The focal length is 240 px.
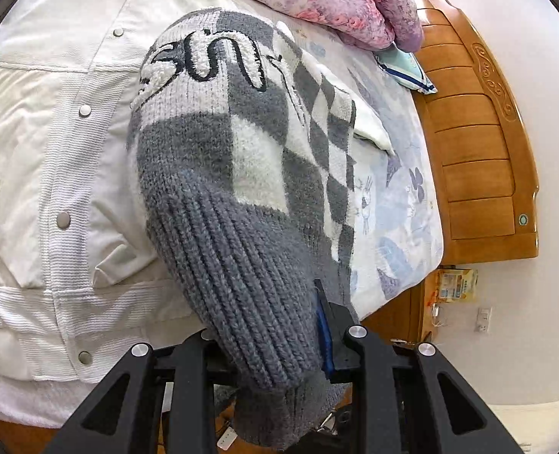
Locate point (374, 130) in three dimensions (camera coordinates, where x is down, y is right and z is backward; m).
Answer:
(-0.264, 0.259, -0.566)

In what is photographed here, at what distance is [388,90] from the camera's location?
72.1 cm

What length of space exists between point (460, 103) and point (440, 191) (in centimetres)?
49.3

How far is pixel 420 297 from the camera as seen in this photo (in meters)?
0.85

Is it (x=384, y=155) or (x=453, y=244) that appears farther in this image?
(x=453, y=244)

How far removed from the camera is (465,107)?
785 millimetres

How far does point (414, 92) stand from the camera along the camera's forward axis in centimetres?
96.0

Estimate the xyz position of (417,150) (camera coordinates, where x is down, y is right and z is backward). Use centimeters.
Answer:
(-33.7, 60.5, -86.5)

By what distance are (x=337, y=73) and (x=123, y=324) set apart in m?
0.67

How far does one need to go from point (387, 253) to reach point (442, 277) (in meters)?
0.68

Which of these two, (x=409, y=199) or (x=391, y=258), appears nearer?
(x=391, y=258)

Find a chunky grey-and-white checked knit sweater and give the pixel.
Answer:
(222,198)

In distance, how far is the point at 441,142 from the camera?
912 mm

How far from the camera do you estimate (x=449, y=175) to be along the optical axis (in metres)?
0.90

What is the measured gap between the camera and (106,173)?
0.19 metres

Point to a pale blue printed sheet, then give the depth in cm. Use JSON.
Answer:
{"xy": [405, 213], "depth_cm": 71.0}

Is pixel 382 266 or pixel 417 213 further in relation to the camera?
pixel 417 213

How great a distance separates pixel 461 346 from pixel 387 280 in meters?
0.99

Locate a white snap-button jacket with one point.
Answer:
[54,156]

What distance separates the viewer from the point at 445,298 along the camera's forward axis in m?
0.96
